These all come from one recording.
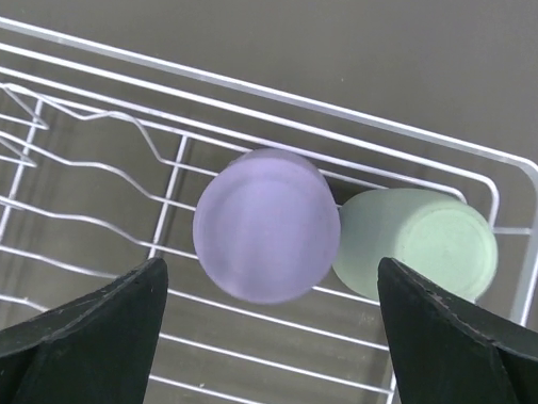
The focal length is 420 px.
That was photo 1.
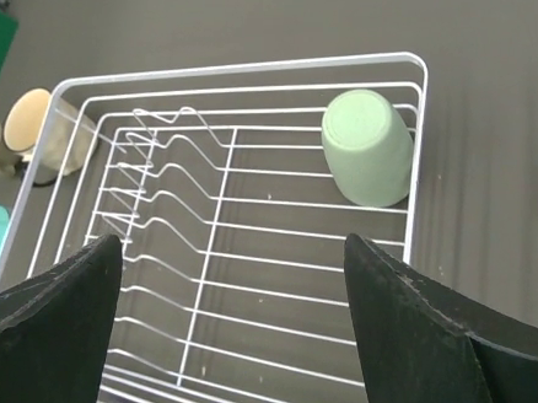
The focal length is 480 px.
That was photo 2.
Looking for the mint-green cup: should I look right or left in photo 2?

right

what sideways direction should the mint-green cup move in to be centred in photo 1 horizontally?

left

